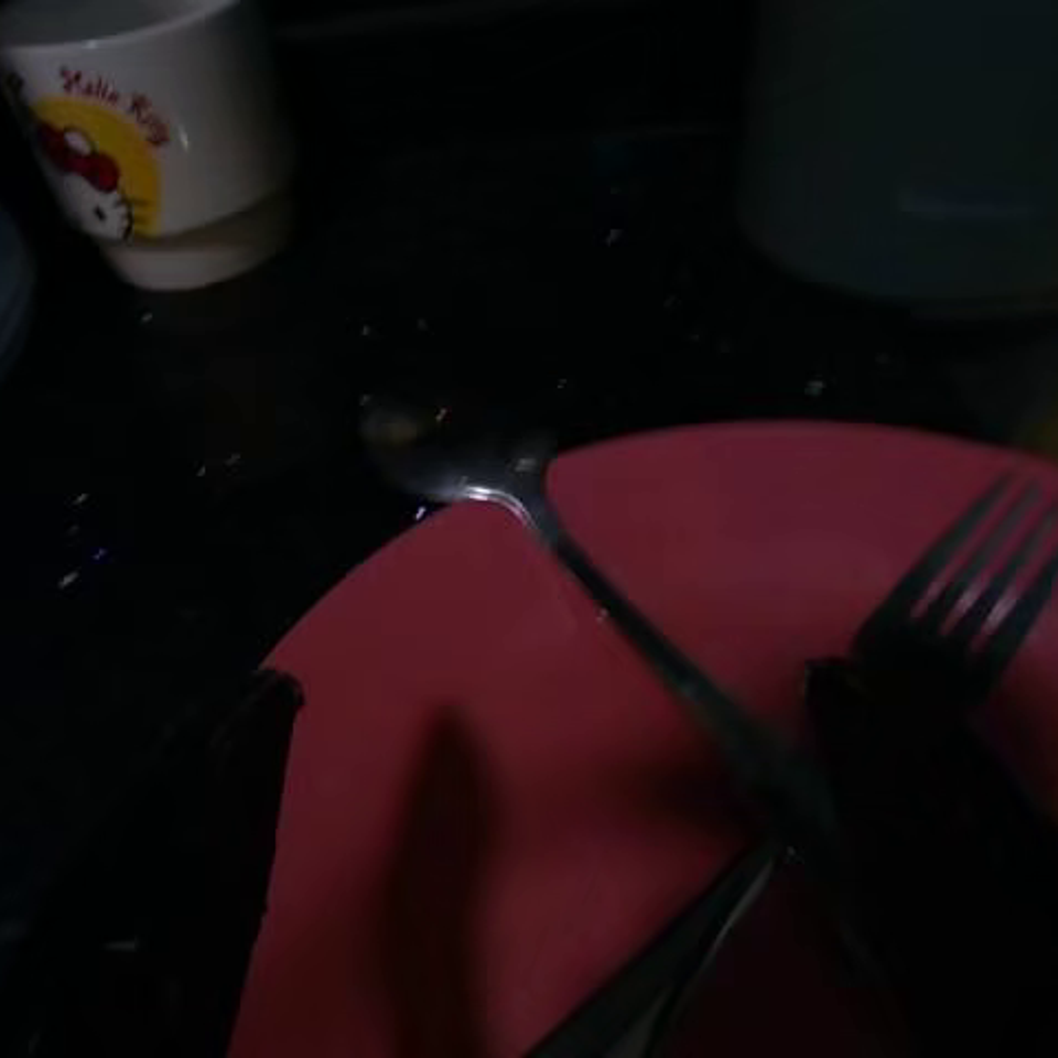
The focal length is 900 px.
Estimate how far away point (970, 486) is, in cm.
17.9
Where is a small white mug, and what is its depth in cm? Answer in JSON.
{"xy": [146, 131], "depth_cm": 25.6}
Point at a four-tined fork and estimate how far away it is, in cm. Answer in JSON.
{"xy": [913, 646], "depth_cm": 16.5}
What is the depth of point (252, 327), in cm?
27.6
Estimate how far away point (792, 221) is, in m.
0.276
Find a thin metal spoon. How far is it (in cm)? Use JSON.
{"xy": [512, 501], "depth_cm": 19.2}
